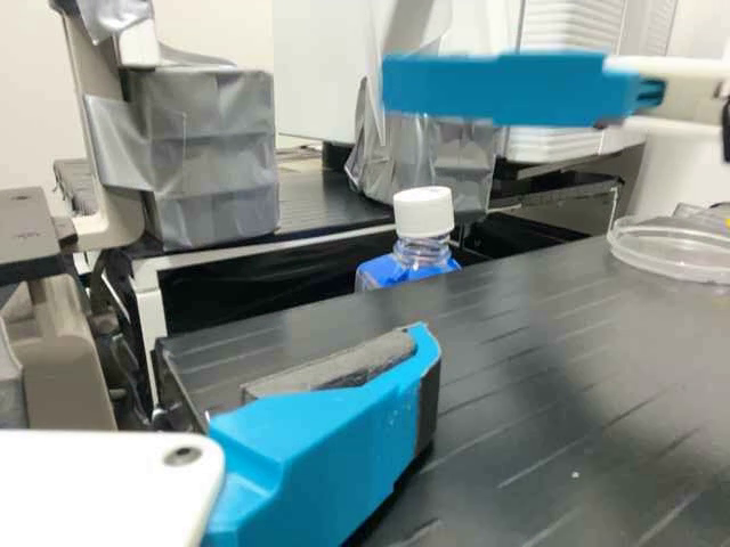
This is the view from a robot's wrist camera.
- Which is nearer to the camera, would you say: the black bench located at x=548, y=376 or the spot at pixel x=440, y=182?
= black bench located at x=548, y=376
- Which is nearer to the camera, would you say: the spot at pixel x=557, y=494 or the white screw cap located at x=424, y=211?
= spot at pixel x=557, y=494
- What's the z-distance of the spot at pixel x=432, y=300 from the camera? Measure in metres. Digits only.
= 0.27
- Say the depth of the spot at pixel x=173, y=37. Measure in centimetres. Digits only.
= 98
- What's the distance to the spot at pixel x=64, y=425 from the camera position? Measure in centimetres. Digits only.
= 32
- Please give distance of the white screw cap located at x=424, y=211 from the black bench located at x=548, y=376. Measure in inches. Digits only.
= 6
